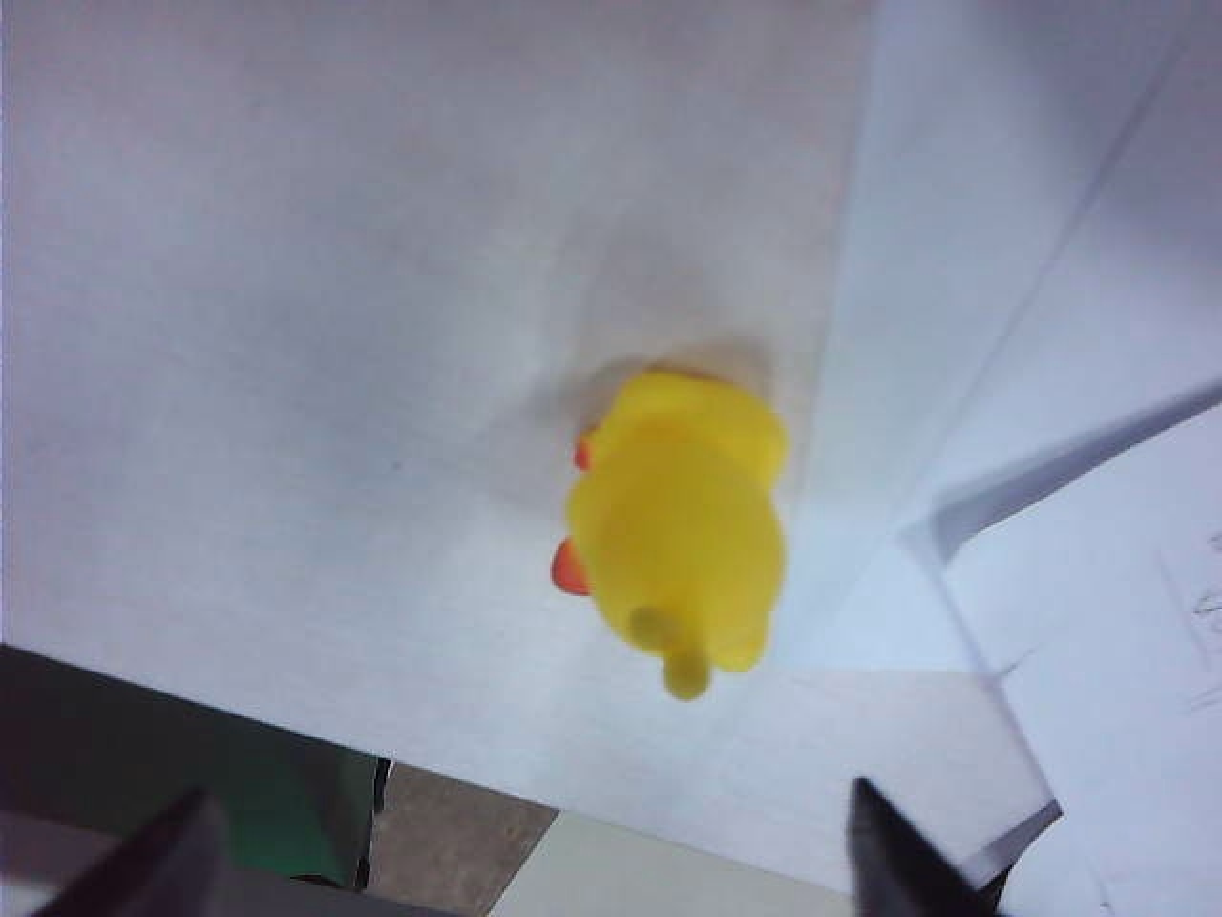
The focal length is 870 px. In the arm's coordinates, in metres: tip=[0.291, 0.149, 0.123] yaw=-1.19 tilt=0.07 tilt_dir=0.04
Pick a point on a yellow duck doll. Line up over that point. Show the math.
Yellow duck doll: at (676, 549)
Where the gripper would land: (568, 513)
Offset right in the picture ~ 0.018 m
Offset up in the picture ~ 0.004 m
Picture right, in the arm's axes = (cos(yaw), sin(yaw)) = (cos(-1.19), sin(-1.19)) = (0.372, -0.928)
Picture up, in the arm's axes = (-sin(yaw), cos(yaw)) = (0.928, 0.372)
Move = offset right * picture right + offset up * picture up = 0.018 * (0.372, -0.928) + 0.004 * (0.928, 0.372) = (0.010, -0.015) m
New position = tip + move = (0.291, 0.149) + (0.010, -0.015) = (0.301, 0.134) m
Length of the move = sqrt(0.010**2 + (-0.015)**2) = 0.018 m
Lined up before the move (within 0.02 m)? 0.018 < 0.02, so yes
